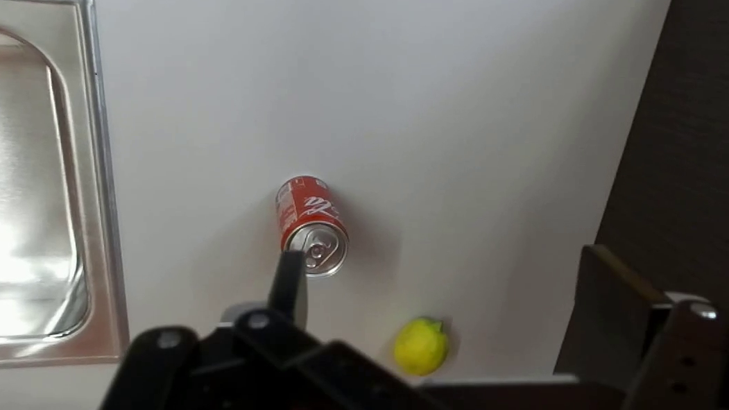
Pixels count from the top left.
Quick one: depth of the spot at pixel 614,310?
About 0.140 m
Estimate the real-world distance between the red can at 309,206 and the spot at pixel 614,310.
About 0.308 m
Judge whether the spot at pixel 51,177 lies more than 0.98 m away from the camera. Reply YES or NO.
NO
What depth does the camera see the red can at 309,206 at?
About 0.424 m
